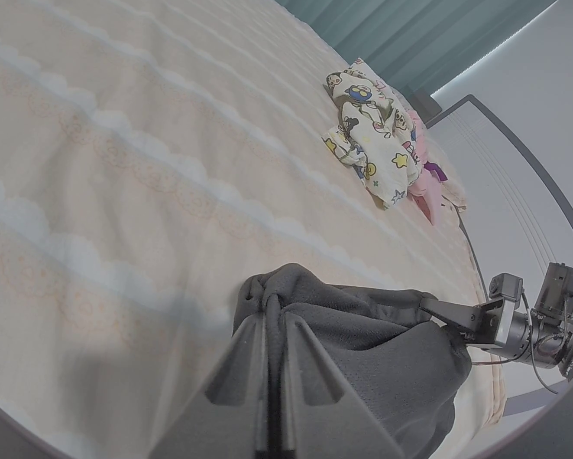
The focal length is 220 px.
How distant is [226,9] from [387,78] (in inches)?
57.42

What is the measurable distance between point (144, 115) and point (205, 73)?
9.7 centimetres

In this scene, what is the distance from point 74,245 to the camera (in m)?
0.074

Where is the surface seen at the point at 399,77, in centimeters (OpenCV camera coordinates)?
(81.9, -104.0, 127.6)

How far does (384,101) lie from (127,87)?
411mm

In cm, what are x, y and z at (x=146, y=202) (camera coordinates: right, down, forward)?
(-7.4, -1.3, 10.5)

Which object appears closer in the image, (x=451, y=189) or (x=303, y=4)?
(x=451, y=189)

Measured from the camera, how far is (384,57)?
1.167 m

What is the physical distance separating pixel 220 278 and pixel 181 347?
0.134 ft

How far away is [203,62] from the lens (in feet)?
0.594

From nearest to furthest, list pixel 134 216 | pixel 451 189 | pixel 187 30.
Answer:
pixel 134 216, pixel 187 30, pixel 451 189

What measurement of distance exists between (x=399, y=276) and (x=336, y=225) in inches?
4.85

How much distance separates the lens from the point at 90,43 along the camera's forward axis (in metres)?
0.100

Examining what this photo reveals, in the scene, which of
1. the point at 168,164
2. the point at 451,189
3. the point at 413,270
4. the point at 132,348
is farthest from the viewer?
the point at 451,189

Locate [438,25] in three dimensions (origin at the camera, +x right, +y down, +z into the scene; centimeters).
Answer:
(99.7, -123.5, 90.0)

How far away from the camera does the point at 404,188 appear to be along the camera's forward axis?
278 millimetres

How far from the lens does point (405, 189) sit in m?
0.278

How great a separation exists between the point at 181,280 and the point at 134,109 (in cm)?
11.5

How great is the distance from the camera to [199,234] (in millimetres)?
120

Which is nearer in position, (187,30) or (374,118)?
(187,30)

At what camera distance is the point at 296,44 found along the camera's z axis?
465 millimetres

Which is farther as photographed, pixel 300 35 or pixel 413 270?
pixel 300 35

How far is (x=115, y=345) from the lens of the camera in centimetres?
7.3
